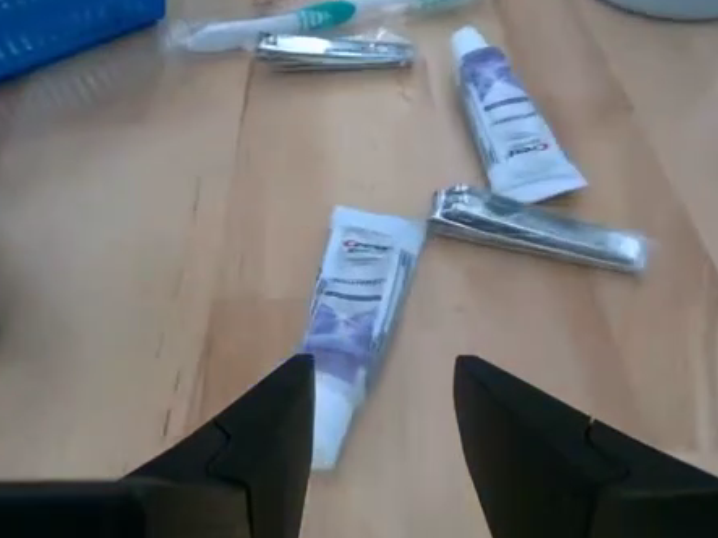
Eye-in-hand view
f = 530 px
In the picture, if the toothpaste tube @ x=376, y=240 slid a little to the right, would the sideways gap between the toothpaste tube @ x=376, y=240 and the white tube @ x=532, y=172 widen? no
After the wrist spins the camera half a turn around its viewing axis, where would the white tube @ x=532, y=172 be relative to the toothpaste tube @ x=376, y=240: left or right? left
